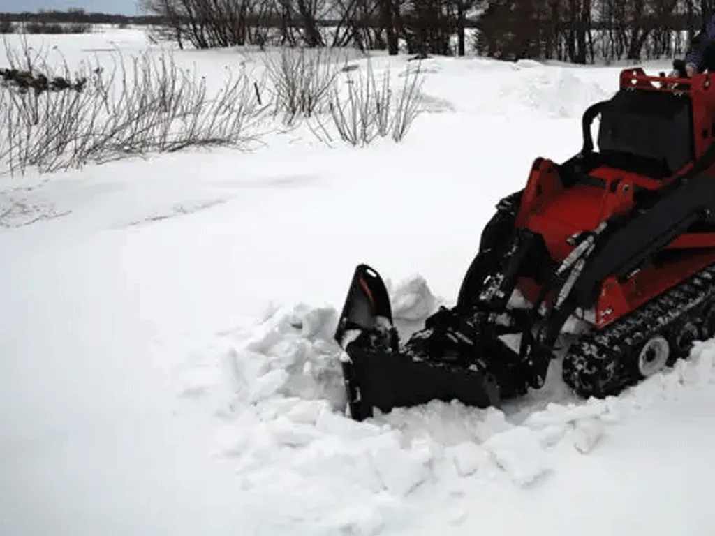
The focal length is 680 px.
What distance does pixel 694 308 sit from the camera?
117 inches

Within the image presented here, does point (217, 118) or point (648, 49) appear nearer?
point (217, 118)

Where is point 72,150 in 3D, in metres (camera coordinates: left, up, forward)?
(3.10, 1.28, 7.43)

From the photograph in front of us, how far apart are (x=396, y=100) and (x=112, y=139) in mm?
4457

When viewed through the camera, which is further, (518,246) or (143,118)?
(143,118)

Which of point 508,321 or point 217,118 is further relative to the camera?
point 217,118

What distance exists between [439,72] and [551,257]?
47.7ft

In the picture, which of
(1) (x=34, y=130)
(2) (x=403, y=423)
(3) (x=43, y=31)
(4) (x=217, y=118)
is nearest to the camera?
(2) (x=403, y=423)

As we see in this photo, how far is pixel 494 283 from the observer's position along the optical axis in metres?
3.02

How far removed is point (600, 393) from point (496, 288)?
0.59 metres

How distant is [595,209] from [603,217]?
8.6 inches

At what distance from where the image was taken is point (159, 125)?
27.2 ft

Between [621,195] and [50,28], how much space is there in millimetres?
41182

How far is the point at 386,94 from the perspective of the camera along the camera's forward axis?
9438mm

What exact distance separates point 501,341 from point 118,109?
6.94m

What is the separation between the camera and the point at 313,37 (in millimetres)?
27406

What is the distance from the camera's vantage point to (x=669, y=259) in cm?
318

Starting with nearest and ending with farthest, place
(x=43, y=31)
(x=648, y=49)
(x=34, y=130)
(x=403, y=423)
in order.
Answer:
(x=403, y=423)
(x=34, y=130)
(x=648, y=49)
(x=43, y=31)

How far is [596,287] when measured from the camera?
2.76m

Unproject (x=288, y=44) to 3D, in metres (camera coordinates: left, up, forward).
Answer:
(2.61, 8.51, 25.98)

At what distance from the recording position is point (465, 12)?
1075 inches

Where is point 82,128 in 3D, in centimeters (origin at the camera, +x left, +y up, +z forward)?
(319, 162, 791)

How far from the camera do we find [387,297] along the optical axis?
10.2 ft
